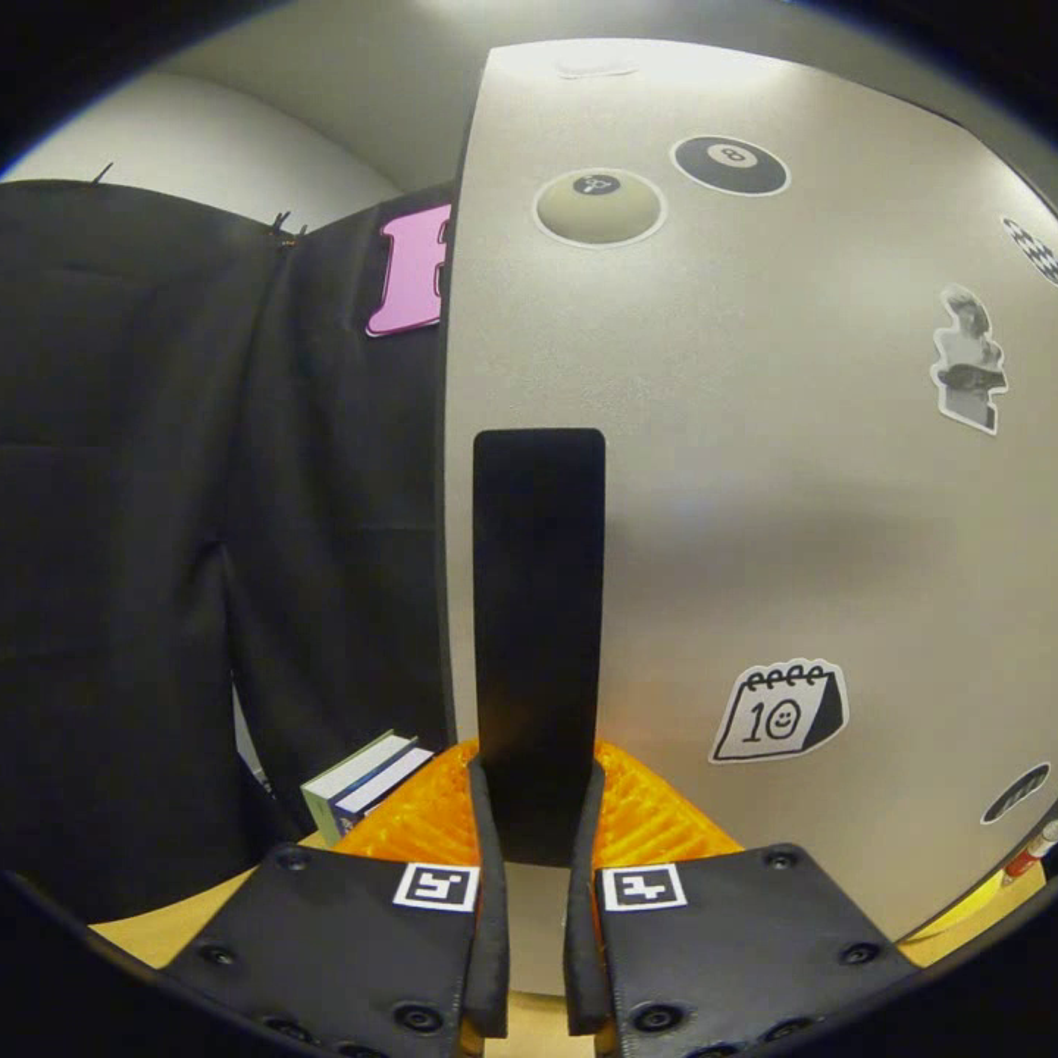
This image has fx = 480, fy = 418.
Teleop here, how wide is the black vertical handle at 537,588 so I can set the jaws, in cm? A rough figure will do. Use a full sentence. The estimated width of the black vertical handle at 537,588 is 3cm.
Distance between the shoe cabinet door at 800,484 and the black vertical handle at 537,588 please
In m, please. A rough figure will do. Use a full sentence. Between the shoe cabinet door at 800,484 and the black vertical handle at 537,588, the distance is 0.09m.
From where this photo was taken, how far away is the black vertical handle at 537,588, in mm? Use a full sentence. The estimated depth of the black vertical handle at 537,588 from the camera is 114mm.
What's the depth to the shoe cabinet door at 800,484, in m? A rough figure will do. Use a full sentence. The range from the camera to the shoe cabinet door at 800,484 is 0.14m.
